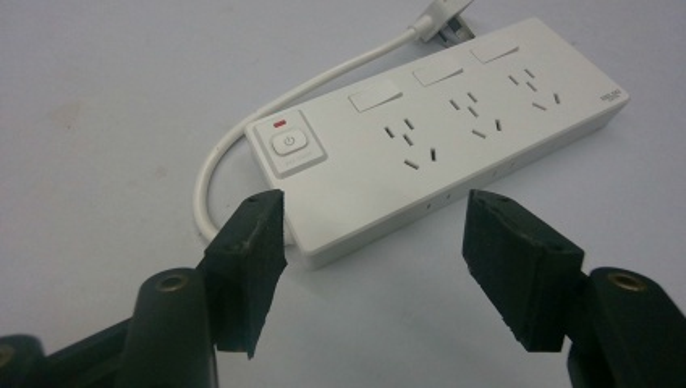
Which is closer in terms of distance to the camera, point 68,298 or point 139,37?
point 68,298

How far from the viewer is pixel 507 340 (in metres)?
0.165

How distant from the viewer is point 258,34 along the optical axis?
0.883ft

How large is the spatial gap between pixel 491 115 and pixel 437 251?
8.3 cm

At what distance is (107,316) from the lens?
0.170m

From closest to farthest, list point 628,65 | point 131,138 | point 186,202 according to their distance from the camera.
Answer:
1. point 186,202
2. point 131,138
3. point 628,65

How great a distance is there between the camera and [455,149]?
187 mm

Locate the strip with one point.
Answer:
(437, 133)

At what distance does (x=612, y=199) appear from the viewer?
200mm

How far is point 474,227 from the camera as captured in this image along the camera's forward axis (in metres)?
0.098

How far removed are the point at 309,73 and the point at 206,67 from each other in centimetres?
7.6

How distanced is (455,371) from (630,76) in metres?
0.241

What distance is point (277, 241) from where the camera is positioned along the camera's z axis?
95 millimetres

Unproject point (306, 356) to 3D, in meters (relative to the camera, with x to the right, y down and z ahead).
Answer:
(-0.016, 0.075, 0.162)

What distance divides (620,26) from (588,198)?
170 mm

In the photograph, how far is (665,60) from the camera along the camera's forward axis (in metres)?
0.255

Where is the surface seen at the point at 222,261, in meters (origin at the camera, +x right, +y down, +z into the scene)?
(-0.024, 0.013, 0.071)

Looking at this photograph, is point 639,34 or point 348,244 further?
point 639,34
